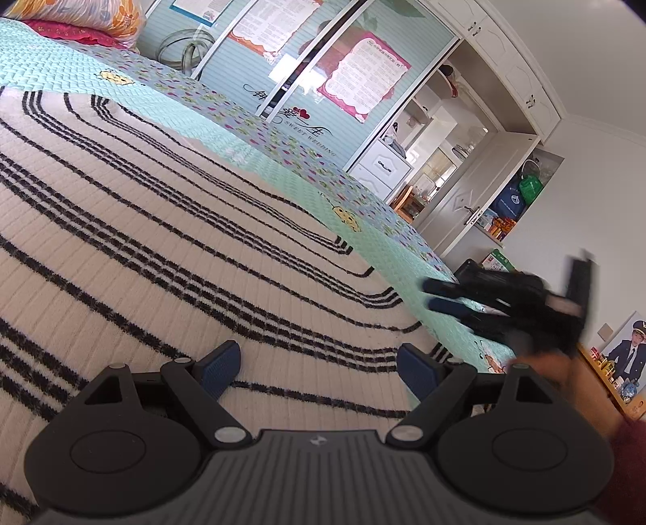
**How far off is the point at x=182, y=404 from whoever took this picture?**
0.07 m.

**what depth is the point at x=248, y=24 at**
1.54 m.

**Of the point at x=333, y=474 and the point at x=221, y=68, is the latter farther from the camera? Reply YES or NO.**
YES.

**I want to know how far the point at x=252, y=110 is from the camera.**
1.91 m.

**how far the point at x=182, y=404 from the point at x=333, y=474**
0.04 m.

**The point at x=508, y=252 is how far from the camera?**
2.13 m.

